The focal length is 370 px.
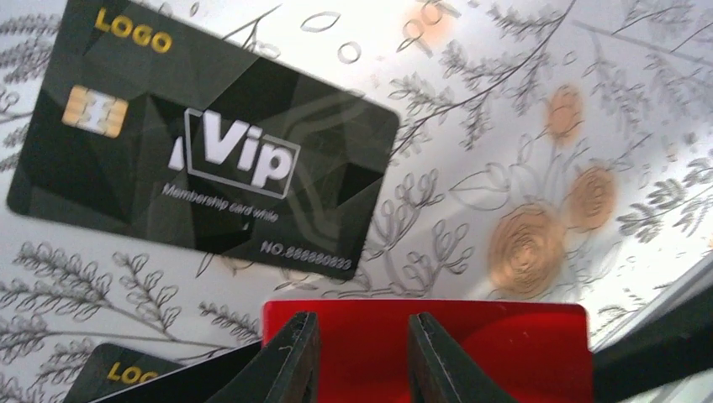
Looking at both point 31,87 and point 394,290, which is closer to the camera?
point 31,87

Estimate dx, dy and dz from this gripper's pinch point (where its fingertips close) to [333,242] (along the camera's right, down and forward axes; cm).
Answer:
(-0.9, -2.2, 1.3)

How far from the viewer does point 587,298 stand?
0.156 metres

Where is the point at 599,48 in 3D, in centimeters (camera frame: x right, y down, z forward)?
(9.6, -6.1, 14.4)

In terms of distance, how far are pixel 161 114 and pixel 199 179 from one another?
18mm

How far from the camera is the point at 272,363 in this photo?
6.5 cm

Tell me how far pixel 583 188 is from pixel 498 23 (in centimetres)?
7.5

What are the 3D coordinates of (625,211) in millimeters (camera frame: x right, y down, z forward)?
(119, 5, 160)

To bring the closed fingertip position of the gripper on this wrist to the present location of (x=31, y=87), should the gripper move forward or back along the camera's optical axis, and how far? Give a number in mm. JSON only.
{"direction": "back", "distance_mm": 17}

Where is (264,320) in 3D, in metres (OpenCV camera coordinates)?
(-0.026, 0.034, 0.102)

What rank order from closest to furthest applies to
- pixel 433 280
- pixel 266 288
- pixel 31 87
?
pixel 31 87
pixel 266 288
pixel 433 280

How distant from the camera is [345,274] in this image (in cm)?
11.0

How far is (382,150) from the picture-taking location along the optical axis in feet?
0.365

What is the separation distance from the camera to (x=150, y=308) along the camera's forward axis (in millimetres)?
91

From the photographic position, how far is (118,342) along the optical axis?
89mm

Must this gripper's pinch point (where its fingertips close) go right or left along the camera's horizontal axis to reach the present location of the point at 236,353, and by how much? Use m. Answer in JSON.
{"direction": "left", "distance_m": 0.036}

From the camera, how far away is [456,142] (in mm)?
122

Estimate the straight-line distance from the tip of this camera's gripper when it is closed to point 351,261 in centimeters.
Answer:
2.3

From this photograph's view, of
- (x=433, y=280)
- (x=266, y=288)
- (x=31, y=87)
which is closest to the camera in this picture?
(x=31, y=87)

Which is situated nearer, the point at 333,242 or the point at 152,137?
the point at 152,137

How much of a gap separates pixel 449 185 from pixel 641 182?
105 millimetres

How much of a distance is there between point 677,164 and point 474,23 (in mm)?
131

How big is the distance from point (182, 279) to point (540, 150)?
12.8 cm

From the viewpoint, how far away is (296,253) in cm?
10.4

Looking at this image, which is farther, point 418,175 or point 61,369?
point 418,175

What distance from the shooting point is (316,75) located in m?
0.101
